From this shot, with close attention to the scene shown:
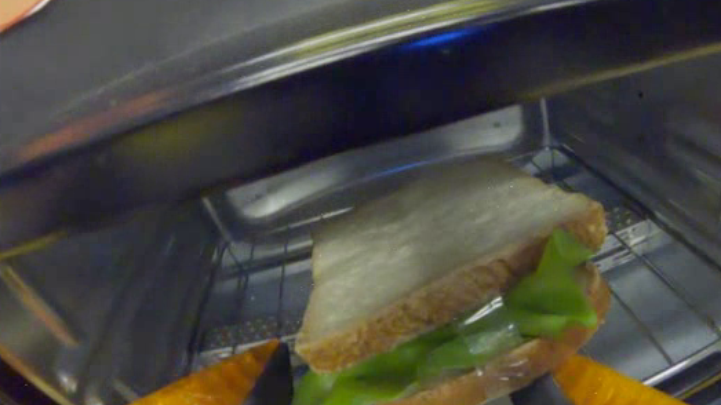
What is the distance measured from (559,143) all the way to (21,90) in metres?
0.493

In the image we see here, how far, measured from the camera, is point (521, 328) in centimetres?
10.0

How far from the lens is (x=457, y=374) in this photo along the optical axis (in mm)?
101

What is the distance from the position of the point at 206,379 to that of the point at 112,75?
399 mm

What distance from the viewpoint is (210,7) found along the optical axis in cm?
39.0

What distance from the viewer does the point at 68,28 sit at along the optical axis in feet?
1.129

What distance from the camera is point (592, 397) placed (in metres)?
0.094

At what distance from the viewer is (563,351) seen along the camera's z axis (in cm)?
10.2

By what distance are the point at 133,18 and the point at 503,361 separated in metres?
0.452

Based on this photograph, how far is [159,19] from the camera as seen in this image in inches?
14.87

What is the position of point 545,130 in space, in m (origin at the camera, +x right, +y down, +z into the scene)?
(0.120, -0.052, 0.266)

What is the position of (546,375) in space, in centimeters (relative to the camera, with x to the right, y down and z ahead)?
(5.2, 5.6, 10.8)

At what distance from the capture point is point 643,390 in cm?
9.1

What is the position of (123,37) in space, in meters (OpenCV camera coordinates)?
(-0.241, -0.183, 0.372)

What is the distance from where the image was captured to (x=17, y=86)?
341 mm
